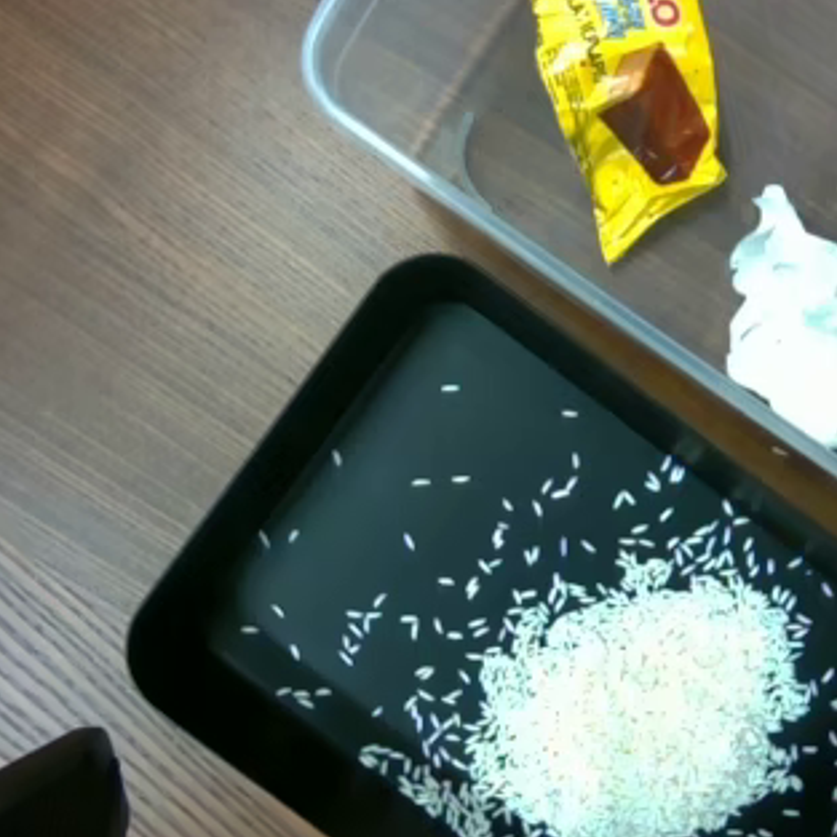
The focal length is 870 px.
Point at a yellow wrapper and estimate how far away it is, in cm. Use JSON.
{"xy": [621, 38], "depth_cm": 27.2}
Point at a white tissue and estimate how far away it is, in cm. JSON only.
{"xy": [835, 322], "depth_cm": 29.6}
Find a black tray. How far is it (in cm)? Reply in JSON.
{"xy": [450, 394], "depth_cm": 33.0}
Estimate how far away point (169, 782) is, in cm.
34.0
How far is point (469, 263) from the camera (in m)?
0.323
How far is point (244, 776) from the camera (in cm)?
33.9
